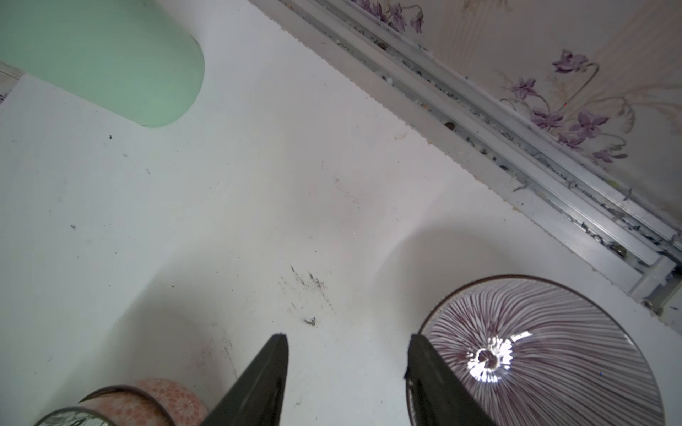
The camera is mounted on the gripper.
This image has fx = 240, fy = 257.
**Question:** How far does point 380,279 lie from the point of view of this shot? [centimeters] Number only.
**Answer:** 19.2

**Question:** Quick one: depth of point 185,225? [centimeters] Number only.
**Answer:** 23.1

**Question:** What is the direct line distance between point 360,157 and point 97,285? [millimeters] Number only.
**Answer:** 289

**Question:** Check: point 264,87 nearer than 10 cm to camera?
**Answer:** no

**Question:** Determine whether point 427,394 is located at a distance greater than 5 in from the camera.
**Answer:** no

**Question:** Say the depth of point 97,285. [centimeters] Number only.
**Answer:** 24.1

